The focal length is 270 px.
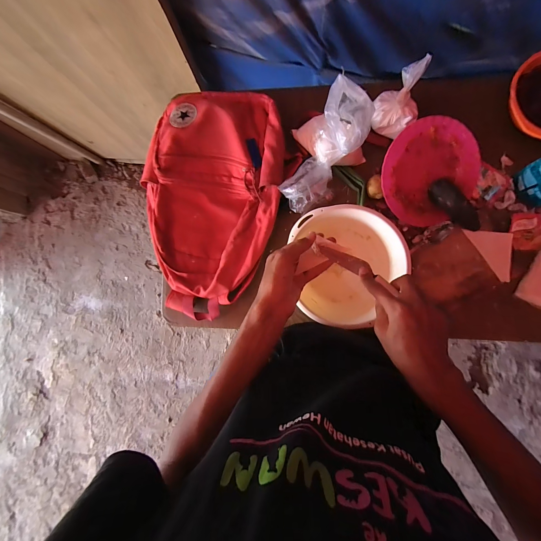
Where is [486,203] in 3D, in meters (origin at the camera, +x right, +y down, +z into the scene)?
(0.489, -0.151, 0.601)

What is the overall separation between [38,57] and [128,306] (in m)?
1.101

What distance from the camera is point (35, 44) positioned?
0.800m

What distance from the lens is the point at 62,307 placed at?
153.8 centimetres

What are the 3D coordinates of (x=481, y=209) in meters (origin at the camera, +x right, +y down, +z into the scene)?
(0.475, -0.137, 0.598)

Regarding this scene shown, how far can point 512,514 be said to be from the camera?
0.929 feet

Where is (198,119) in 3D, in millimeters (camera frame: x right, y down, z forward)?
(-167, -349, 613)

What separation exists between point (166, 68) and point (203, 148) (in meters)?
0.462

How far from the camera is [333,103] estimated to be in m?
0.514

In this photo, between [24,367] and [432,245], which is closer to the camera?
[432,245]

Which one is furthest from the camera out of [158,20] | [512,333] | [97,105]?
[97,105]

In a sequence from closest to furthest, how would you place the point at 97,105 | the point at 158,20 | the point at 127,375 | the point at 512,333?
the point at 512,333
the point at 158,20
the point at 97,105
the point at 127,375

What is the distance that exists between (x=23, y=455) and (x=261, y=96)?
2177 millimetres

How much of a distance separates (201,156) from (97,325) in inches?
52.71

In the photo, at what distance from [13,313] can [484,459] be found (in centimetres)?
215.7

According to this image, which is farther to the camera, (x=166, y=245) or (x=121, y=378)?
(x=121, y=378)

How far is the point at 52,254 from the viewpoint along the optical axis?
1.572 meters

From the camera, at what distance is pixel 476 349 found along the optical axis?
4.282ft

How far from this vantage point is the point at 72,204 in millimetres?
1543

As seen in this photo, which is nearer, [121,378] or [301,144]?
[301,144]

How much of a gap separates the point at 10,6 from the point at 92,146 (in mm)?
794

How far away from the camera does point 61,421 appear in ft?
4.967

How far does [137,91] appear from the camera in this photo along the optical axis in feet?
3.157
